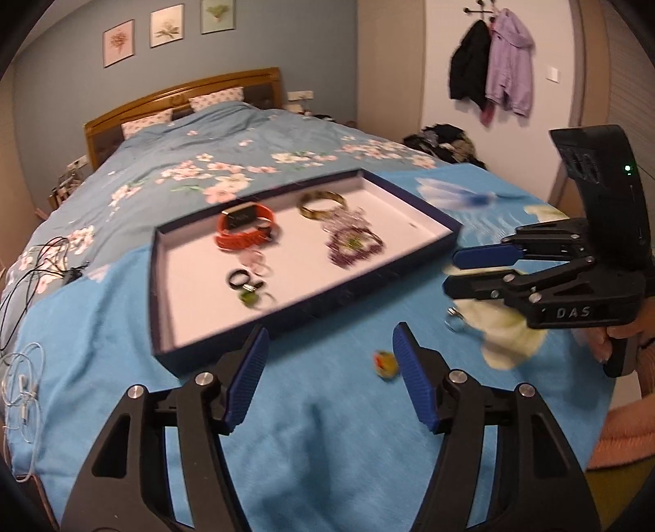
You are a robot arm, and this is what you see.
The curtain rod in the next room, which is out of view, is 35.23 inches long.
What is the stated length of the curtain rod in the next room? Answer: 35.23 inches
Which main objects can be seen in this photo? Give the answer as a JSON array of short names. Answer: ["bed", "pillows", "tray", "orange-red smartwatch", "bracelets", "rings", "small yellow-red trinket", "black grippers", "hanging jackets", "framed pictures", "cables"]
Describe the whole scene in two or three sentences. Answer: A shallow tray holding a watch, bracelets and other small accessories sits on a blue floral cover on a bed. Black gripper jaws with blue tips reach in from the bottom edge, and a person at the right holds another black gripper device. Behind them are a headboard, framed pictures on a grey wall and jackets hanging from hooks.
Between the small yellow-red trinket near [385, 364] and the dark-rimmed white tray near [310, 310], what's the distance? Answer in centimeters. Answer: 6.4
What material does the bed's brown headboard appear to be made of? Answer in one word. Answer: Wood
